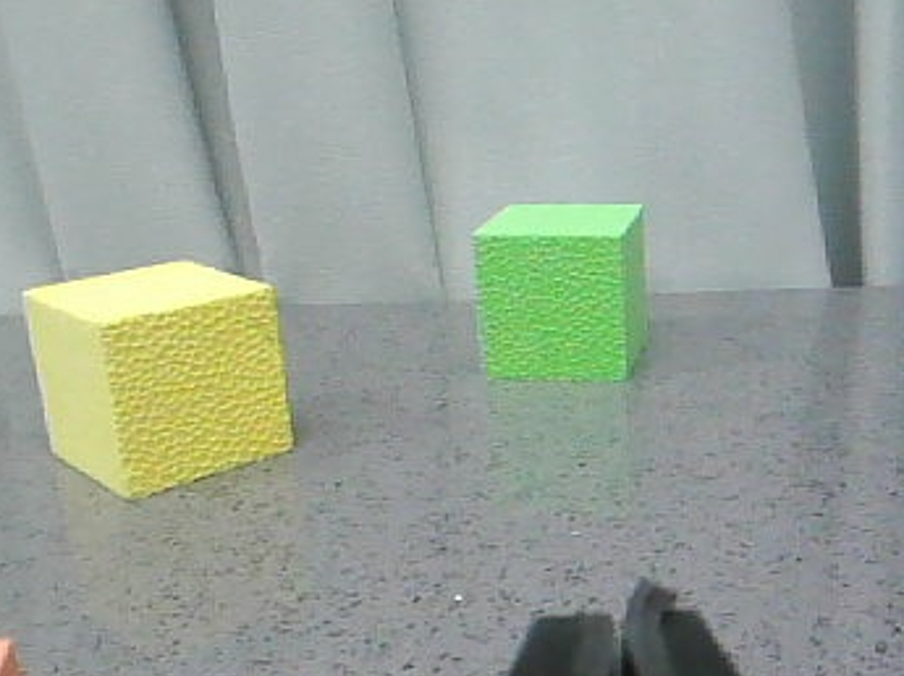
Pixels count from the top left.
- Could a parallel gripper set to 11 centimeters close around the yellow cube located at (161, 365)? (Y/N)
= Y
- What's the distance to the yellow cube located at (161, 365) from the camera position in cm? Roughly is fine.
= 41
